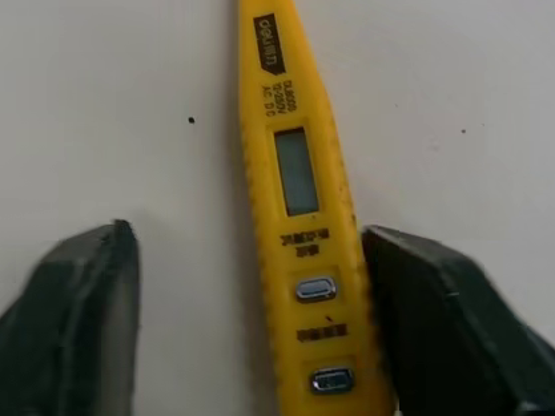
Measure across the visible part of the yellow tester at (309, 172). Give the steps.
True span ≈ 1.8 cm
Edges: (248, 185), (343, 166)
Span in pixels = √((343 − 248)² + (185 − 166)²) = 97 px
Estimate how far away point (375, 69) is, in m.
0.110
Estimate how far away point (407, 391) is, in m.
0.085
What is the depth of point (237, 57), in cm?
10.9
